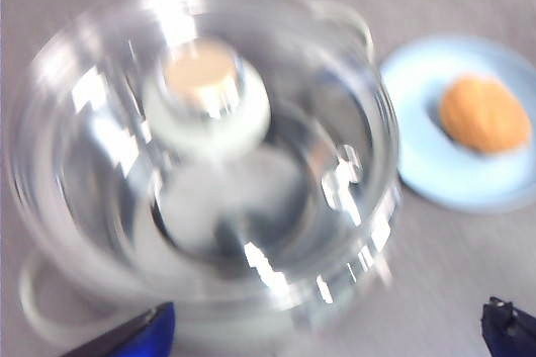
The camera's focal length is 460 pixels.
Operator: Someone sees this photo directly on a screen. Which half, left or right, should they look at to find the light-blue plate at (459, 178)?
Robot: Right.
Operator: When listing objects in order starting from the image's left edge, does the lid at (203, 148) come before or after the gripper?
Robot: Before.
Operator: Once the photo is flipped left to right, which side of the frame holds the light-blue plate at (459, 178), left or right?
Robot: Left.
